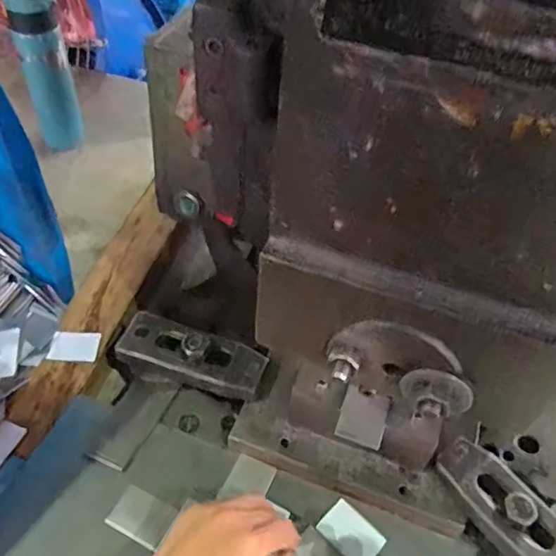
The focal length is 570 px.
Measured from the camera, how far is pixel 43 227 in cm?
55.9

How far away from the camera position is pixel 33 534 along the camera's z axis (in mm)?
443

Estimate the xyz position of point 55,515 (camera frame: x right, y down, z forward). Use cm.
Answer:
(-17.9, 19.0, 45.3)

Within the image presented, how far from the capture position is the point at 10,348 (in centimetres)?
54.1

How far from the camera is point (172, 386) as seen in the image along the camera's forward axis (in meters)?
0.537

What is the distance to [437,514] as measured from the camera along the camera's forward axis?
455mm

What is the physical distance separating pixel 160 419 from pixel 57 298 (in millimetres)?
182

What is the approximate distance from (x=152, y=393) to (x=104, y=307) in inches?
4.97

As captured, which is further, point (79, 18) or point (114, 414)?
point (79, 18)

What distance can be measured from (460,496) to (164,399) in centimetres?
27.1

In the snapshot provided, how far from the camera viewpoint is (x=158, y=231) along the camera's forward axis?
702mm

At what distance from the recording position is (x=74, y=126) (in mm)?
858

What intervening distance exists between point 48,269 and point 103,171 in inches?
11.43

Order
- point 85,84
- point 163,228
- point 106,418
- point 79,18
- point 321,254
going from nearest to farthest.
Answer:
point 321,254, point 106,418, point 163,228, point 85,84, point 79,18

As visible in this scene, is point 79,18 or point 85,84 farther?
point 79,18

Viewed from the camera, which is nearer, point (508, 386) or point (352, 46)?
point (352, 46)

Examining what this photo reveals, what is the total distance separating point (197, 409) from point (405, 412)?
0.641 feet

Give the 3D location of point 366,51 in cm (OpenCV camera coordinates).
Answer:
(3.3, -8.4, 21.0)

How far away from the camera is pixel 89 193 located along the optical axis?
2.687 feet

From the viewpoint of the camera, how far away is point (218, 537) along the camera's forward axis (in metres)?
0.359

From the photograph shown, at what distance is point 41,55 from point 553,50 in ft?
2.449

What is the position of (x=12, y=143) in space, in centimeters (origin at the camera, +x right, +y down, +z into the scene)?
(-23.0, -11.7, 48.9)

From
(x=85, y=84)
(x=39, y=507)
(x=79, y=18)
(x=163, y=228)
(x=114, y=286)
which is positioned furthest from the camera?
(x=79, y=18)
